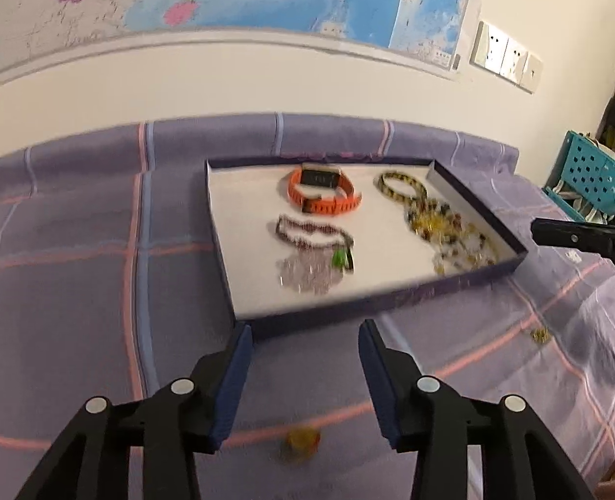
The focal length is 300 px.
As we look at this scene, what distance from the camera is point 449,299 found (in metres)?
0.23

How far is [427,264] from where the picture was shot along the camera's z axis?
0.26 meters

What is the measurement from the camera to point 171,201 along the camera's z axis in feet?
0.86

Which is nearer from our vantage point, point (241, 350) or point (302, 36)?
point (241, 350)

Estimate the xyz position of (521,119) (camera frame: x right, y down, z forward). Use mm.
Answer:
(502, -305, 527)

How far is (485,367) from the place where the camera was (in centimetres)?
18.8

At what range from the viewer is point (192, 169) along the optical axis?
305mm

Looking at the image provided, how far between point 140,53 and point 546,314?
523mm

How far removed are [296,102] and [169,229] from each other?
242mm

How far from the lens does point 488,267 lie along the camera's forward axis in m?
0.23

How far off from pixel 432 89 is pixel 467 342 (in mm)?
403

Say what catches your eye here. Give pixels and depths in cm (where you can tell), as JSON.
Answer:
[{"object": "shallow tray", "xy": [224, 249]}, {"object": "green-stone ring", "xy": [340, 259]}, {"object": "purple plaid cloth", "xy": [57, 278], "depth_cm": 17.1}, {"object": "orange watch band", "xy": [324, 193]}]

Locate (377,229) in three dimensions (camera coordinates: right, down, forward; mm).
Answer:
(67, -19, 282)

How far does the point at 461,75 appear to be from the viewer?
408 millimetres

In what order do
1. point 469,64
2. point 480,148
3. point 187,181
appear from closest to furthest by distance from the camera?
point 187,181, point 469,64, point 480,148

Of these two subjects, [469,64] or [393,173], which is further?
[469,64]

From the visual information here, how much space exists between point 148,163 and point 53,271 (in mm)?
186

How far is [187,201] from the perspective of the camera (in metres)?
0.27
